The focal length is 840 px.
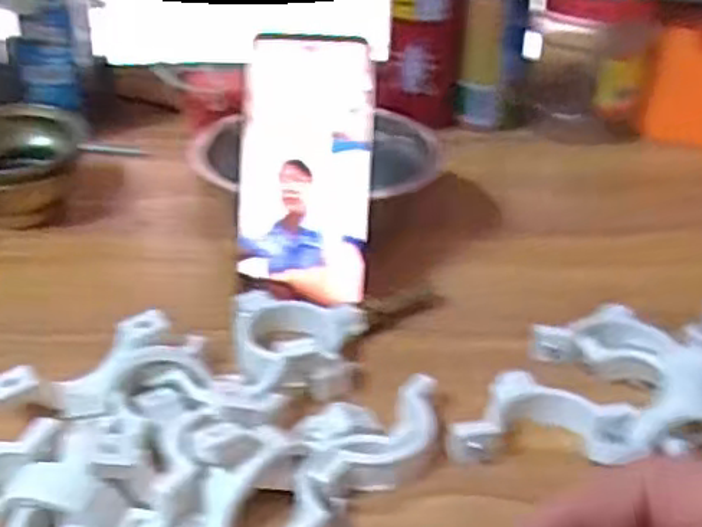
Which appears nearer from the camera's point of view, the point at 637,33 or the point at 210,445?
the point at 210,445

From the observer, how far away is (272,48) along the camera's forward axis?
0.482 metres

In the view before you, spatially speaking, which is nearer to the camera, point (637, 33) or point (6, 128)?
point (6, 128)

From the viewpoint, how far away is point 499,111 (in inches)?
30.06

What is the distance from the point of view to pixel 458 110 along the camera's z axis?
2.483ft

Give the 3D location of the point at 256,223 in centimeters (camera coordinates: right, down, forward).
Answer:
(-5.6, -2.3, 49.4)

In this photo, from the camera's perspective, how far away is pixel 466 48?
73.6 cm

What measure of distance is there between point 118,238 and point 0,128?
12.0cm

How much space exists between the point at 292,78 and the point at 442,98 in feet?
0.950

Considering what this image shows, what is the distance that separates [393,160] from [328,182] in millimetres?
118

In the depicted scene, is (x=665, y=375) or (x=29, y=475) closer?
(x=29, y=475)

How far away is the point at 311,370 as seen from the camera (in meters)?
0.428

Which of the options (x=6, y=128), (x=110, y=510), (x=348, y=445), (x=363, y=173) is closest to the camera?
(x=110, y=510)

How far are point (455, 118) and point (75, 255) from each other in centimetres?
35.4

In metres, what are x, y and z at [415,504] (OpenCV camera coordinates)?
(0.028, 0.105, 0.367)

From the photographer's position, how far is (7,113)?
60.1 centimetres

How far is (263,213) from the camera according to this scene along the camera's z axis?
493mm

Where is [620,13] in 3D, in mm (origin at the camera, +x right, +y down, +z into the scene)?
(227, -211, 720)

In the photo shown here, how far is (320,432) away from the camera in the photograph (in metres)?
0.390

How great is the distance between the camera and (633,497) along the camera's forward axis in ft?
0.702

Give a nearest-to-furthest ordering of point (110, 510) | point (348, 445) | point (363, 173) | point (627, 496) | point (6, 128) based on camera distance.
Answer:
point (627, 496)
point (110, 510)
point (348, 445)
point (363, 173)
point (6, 128)

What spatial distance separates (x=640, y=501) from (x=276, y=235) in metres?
0.311

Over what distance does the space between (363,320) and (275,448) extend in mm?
128
